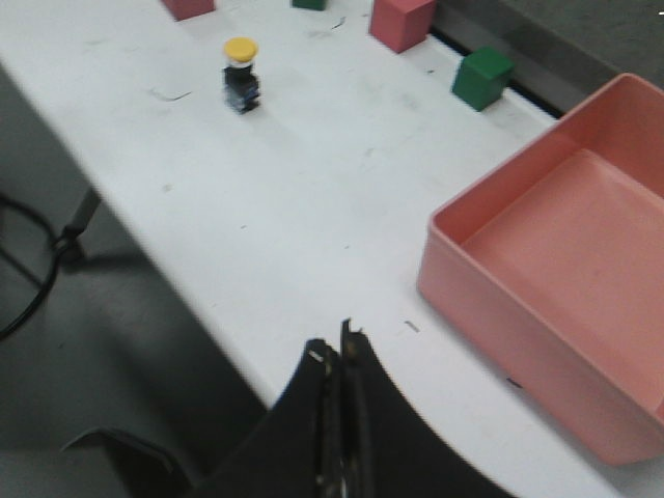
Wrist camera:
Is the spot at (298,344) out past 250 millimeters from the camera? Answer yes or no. yes
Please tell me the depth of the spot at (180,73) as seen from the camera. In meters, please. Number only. 0.637
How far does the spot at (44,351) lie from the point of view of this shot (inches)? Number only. 46.0
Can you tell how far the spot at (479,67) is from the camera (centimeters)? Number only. 60.2
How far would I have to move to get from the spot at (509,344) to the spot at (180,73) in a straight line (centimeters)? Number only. 49.4
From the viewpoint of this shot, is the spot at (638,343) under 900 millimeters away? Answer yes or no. yes
